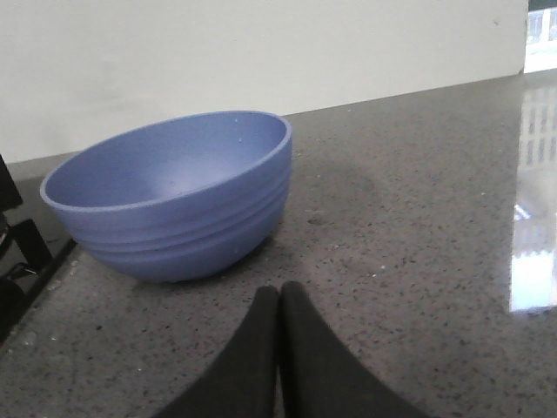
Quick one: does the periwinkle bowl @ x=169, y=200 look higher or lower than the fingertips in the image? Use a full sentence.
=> In the image, the periwinkle bowl @ x=169, y=200 appears higher than the fingertips.
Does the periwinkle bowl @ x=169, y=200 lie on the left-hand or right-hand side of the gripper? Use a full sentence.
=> For alignment with the periwinkle bowl @ x=169, y=200, the direction of travel is left.
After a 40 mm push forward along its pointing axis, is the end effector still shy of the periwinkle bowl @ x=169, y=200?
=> Yes
